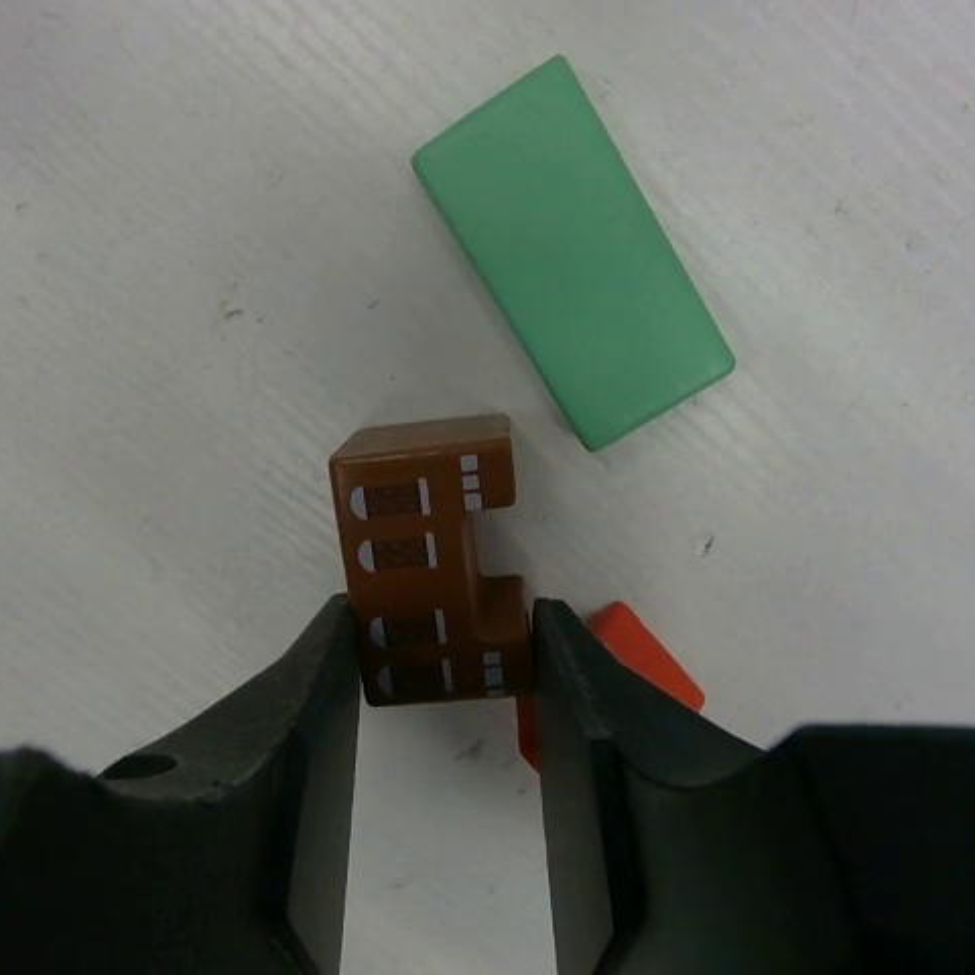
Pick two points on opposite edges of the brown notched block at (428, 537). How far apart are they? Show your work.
Real span ≈ 4.8 cm
Endpoints: (417, 423), (445, 699)
Span in the image = √((445 − 417)² + (699 − 423)²) = 277 px
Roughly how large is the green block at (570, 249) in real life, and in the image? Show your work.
Real span ≈ 5.6 cm
Endpoints: (484, 104), (665, 409)
Span in the image = √((665 − 484)² + (409 − 104)²) = 355 px
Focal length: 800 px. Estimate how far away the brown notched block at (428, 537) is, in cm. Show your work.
Depth = focal length × real span / span in the image = 800 × 4.8 / 277 = 13.9 cm
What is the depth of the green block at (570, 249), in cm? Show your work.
Depth = focal length × real span / span in the image = 800 × 5.6 / 355 = 12.6 cm
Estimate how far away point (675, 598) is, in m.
0.156
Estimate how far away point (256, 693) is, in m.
0.096
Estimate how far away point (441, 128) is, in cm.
13.6
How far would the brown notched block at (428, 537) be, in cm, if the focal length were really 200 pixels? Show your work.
Depth = focal length × real span / span in the image = 200 × 4.8 / 277 = 3.5 cm
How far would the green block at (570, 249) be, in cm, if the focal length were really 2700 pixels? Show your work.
Depth = focal length × real span / span in the image = 2700 × 5.6 / 355 = 42.6 cm
